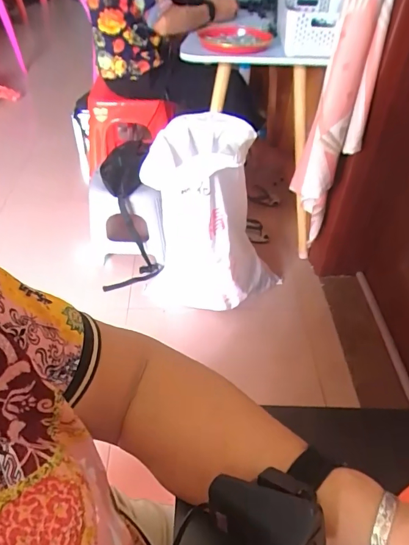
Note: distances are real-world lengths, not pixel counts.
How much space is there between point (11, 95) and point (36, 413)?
2.646 meters

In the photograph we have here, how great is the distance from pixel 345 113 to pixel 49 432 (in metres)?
1.121

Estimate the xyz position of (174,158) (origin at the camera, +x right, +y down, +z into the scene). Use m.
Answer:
(-0.082, -0.318, 1.144)

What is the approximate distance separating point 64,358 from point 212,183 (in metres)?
0.865

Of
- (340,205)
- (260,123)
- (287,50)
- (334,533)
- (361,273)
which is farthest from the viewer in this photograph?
(260,123)

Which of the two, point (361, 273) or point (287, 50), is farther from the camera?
point (361, 273)

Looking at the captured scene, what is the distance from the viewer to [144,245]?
1.516 metres

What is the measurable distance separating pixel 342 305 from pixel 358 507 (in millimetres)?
1316

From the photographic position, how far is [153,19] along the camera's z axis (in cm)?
126.6

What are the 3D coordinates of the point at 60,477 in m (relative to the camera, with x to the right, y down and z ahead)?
(-0.082, 0.117, 0.234)

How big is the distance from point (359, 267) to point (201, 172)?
81.5cm

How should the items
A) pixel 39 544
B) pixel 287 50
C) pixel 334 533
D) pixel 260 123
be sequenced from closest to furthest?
pixel 39 544, pixel 334 533, pixel 287 50, pixel 260 123

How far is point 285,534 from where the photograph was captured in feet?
0.692

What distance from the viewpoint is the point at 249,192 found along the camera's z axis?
214.7cm

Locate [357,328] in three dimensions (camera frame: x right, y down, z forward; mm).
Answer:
(515, 188, 1386)

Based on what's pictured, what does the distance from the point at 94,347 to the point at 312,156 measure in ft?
3.503

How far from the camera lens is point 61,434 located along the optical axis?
0.281 m

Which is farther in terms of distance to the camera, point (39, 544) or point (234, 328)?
point (234, 328)

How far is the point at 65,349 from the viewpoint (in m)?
0.272

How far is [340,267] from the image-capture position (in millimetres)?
1611

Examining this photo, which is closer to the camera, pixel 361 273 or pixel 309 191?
pixel 309 191

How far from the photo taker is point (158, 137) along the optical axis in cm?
113.8

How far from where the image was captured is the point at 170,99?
1.634 m
